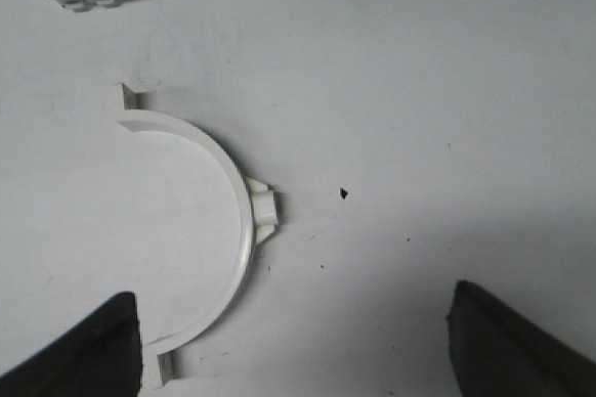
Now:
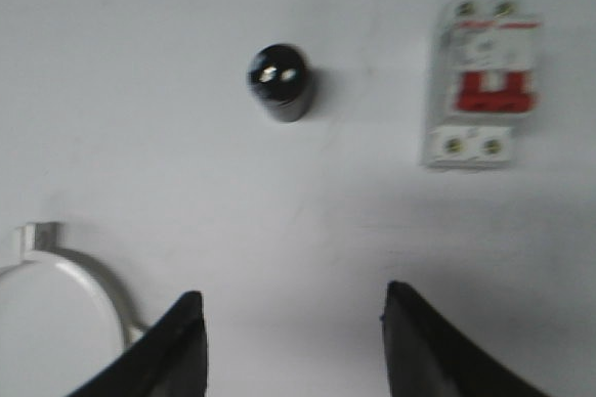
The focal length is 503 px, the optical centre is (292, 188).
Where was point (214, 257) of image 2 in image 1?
out of view
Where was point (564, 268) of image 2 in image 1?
[211, 89]
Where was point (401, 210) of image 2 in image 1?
[54, 59]
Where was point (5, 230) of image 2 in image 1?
out of view
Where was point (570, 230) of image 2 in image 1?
[213, 53]
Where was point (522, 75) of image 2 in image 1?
out of view
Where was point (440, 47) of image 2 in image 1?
out of view
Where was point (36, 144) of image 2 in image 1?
out of view
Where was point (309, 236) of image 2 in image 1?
out of view
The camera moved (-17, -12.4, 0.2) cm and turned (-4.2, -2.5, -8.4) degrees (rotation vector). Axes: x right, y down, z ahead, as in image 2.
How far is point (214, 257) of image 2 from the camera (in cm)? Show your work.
In image 1: out of view, so can't triangulate
Estimated depth ~ 29.0 cm
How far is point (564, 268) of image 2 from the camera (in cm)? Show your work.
In image 1: (211, 89)
Lens distortion: small
Without the rotation = (211, 89) rotated by (4.2, 2.5, 8.4) degrees = (250, 41)
Disparity in x = 250 - 564 = -314 px
Pixels from centre = 250 - 292 = -42 px
Depth = (focal length * move right - pixels from centre * move ahead) / disparity = (503 * (-17) - (-42) * 0.2) / (-314) = (-8551 - (-8.4)) / (-314) = -8542.6 / (-314) = 27.2 cm
